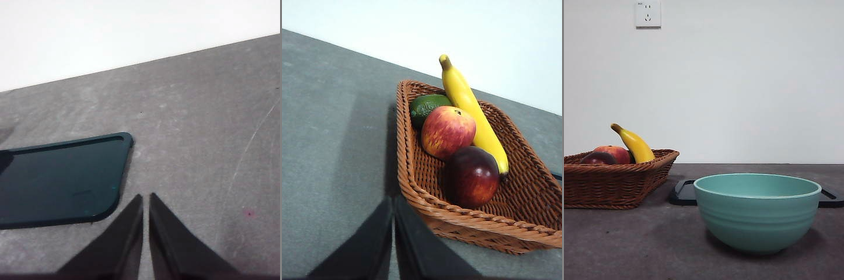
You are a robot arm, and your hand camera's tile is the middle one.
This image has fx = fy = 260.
horizontal and vertical TCP correction for the brown wicker basket at <460, 219> (cm; count right and up as positive):
5.2, -6.3
gripper advance to level with the plum at <473, 176> (cm):
13.6
fingers to the green fruit at <428, 107> forward along the tool axis (cm):
28.2
the plum at <473, 176> lateral offset relative to the gripper (cm; use signs: + is right):
8.1
the green fruit at <428, 107> left or right of hand:
right
the red-yellow apple at <447, 131> distance along gripper axis (cm):
21.1
lateral move to align with the red-yellow apple at <447, 131> (cm; use signs: + is right):
6.7
